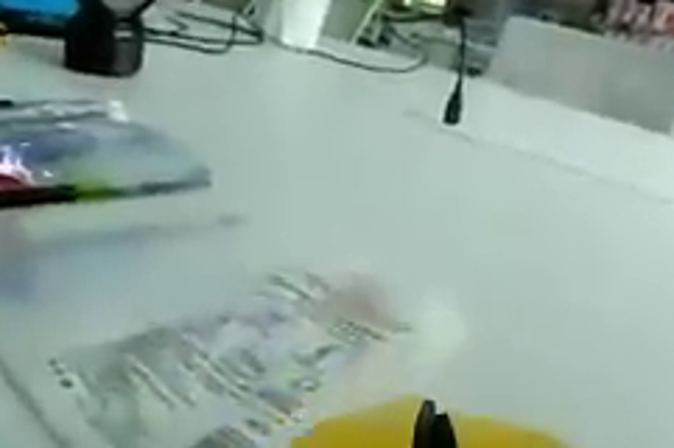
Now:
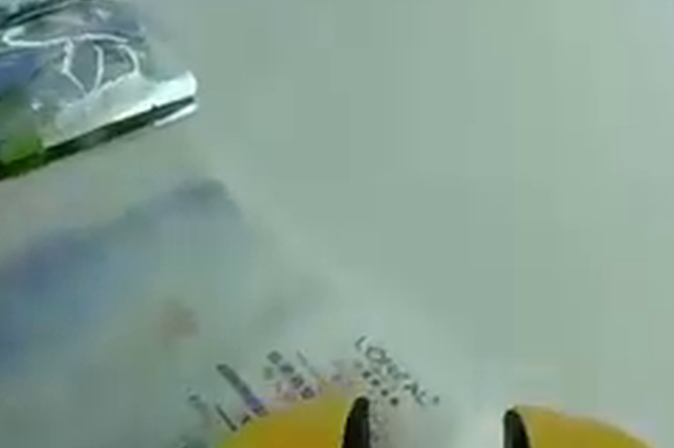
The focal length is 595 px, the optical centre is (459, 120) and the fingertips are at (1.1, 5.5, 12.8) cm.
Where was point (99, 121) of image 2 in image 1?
[144, 179]
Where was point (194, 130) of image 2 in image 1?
[211, 200]
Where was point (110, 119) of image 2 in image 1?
[152, 180]
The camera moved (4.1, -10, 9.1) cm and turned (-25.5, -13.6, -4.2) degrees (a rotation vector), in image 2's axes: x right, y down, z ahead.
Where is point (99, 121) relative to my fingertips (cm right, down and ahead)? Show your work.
In image 1: (144, 179)
Lens distortion: large, but it mostly cancels out here
With the camera's turn undone = (144, 179) rotated by (25.5, 13.6, 4.2) degrees = (302, -107)
Shift in y = -107 - 121 = -228 px
Pixels from centre = -107 - 120 = -227 px
Depth = (focal length * move down - pixels from centre * move ahead) / shift = (595 * (-10) - (-227) * 9.1) / (-228) = (-5950 - (-2065.7)) / (-228) = -3884.3 / (-228) = 17.0 cm
Right of the camera ≈ -11.9 cm
Down from the camera ≈ 0.0 cm
From the fingertips = (right, down, depth) - fingertips = (-11.9, 0.0, 17.0) - (1.1, 5.5, 12.8) = (-13.0, -5.5, 4.2) cm
Between the fingers? no
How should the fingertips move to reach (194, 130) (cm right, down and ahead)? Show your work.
In image 1: (211, 200)
Lens distortion: large, but it mostly cancels out here
With the camera's turn undone = (211, 200) rotated by (25.5, 13.6, 4.2) degrees = (364, -82)
Shift in y = -82 - 130 = -212 px
Pixels from centre = -82 - 120 = -202 px
Depth = (focal length * move down - pixels from centre * move ahead) / shift = (595 * (-10) - (-202) * 9.1) / (-212) = (-5950 - (-1838.2)) / (-212) = -4111.8 / (-212) = 19.4 cm
Right of the camera ≈ -9.3 cm
Down from the camera ≈ 0.3 cm
From the fingertips = (right, down, depth) - fingertips = (-9.3, 0.3, 19.4) - (1.1, 5.5, 12.8) = (-10.4, -5.2, 6.6) cm
Between the fingers? no
